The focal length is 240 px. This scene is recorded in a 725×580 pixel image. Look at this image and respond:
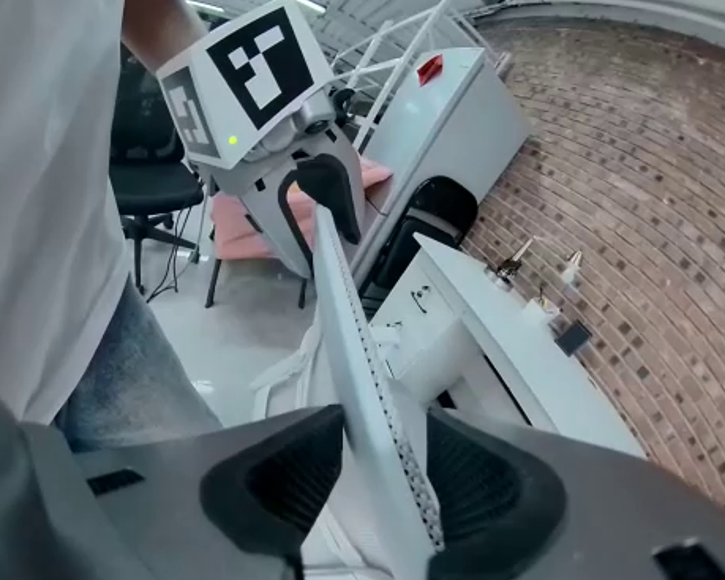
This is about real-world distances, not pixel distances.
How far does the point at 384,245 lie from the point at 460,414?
45.22 inches

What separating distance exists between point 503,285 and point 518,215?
1.497 feet

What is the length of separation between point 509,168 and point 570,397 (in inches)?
48.10

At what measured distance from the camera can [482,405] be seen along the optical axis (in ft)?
3.180

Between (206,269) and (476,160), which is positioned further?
(206,269)

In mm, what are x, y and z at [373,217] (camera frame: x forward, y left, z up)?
(1116, -50, 348)

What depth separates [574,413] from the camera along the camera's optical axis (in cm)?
42.2

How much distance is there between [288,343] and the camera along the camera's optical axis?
115.4 cm

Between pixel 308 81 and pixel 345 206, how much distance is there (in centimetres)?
10.8

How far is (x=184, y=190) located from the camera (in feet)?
2.907

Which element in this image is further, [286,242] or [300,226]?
[300,226]

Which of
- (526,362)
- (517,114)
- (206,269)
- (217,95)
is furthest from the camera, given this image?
(206,269)

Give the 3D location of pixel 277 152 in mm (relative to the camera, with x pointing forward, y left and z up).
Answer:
(156, 63, 98)

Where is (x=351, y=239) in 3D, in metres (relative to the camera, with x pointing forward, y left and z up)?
(0.233, 0.011, 0.050)

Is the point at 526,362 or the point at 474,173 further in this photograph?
the point at 474,173

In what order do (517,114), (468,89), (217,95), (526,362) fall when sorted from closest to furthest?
(217,95) < (526,362) < (468,89) < (517,114)

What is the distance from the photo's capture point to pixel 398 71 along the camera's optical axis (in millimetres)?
1080

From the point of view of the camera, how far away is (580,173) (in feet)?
2.588

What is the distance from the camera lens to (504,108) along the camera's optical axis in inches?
32.83

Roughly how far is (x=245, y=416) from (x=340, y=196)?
924mm

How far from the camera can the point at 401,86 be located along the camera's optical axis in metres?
1.064

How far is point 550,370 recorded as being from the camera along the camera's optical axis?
541mm
